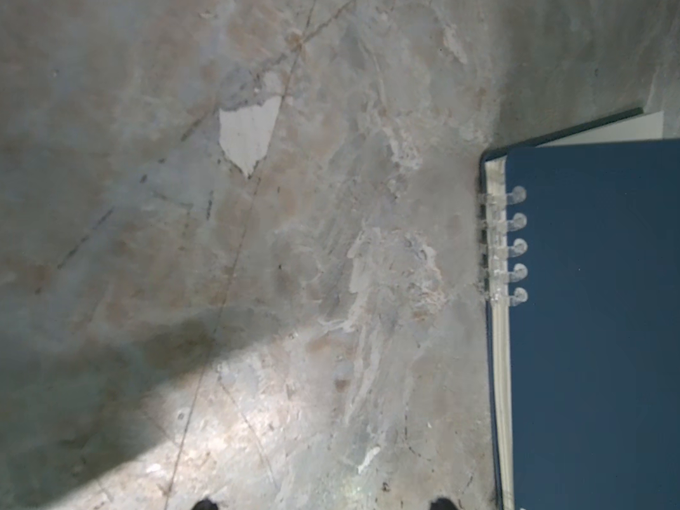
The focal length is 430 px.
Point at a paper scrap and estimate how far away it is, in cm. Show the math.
Position in the image: (246, 139)
Opposite edges: (219, 123), (270, 138)
Size in pixels = √((270 − 219)² + (138 − 123)²) = 53 px
Physical size ≈ 1.4 cm
Depth = focal length × physical size ÷ size in pixels = 430 × 1.4 ÷ 53 = 11.4 cm
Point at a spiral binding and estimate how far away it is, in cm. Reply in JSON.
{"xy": [503, 240], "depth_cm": 17.2}
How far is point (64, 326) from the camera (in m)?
0.095
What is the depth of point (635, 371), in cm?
14.8
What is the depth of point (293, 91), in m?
0.118
